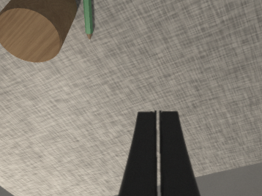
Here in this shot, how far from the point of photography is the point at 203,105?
1.137ft

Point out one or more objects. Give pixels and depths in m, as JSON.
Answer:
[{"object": "cylinder", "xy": [37, 19], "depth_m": 0.220}]

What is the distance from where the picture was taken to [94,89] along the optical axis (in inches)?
13.44

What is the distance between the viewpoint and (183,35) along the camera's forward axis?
284 millimetres

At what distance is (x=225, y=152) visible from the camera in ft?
1.325

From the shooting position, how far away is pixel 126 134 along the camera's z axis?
39.1cm

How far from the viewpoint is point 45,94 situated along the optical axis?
35.2 centimetres

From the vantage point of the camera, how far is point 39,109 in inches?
14.61

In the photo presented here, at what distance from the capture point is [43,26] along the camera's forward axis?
22.4cm
